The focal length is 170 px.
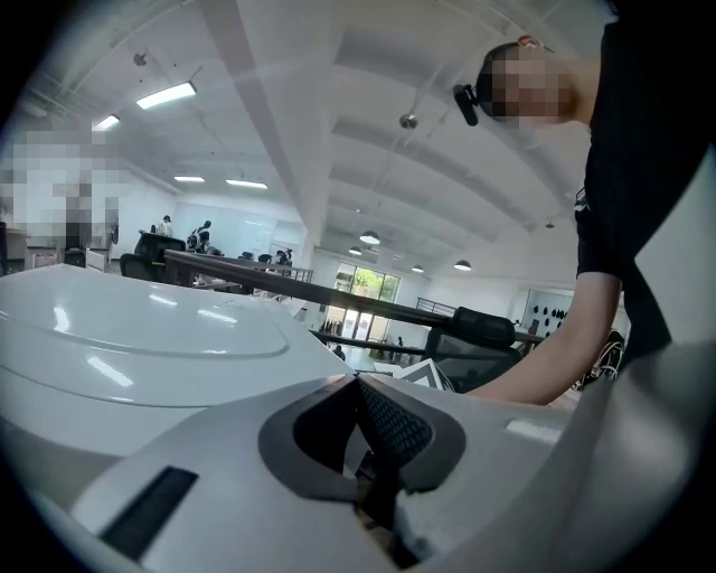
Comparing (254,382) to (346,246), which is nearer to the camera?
(254,382)

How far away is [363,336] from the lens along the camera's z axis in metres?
5.330

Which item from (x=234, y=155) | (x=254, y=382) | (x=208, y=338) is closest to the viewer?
(x=254, y=382)

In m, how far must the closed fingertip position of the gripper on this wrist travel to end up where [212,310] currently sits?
0.225

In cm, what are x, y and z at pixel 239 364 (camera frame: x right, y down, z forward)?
(-9.4, 6.1, 11.3)

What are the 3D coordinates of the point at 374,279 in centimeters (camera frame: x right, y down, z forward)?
(59.6, -31.6, 601.9)

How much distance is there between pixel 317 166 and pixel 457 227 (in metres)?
4.224

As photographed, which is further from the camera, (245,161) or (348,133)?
(245,161)

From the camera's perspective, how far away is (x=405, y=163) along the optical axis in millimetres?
2931

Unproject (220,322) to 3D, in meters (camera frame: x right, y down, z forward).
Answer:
(-0.163, 0.042, 0.167)

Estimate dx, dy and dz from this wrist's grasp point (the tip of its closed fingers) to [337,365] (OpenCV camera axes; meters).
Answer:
(-0.028, 0.023, 0.046)

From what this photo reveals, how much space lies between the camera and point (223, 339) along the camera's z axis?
0.136 meters

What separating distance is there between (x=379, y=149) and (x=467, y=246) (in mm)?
4474

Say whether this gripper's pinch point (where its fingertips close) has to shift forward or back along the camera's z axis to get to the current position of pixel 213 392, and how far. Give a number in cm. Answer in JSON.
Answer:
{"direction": "back", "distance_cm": 3.3}

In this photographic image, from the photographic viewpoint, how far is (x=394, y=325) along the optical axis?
5455 millimetres

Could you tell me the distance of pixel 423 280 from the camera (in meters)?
6.330

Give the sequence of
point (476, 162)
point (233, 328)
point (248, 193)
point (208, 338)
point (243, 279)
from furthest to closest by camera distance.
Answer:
point (248, 193)
point (476, 162)
point (243, 279)
point (233, 328)
point (208, 338)

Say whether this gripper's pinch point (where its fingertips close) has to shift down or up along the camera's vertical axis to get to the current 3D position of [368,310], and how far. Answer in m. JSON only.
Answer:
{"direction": "down", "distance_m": 0.065}

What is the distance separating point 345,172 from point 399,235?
2829 millimetres

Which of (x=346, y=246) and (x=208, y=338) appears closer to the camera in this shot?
(x=208, y=338)

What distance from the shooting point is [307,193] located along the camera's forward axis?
275.8 cm

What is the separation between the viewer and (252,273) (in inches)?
28.86

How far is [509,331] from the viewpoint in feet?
2.473

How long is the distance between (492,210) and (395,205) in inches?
100.99

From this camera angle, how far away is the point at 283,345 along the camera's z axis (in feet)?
0.542

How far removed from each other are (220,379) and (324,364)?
0.090 metres

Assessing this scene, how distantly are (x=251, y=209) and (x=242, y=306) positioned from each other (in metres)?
5.776
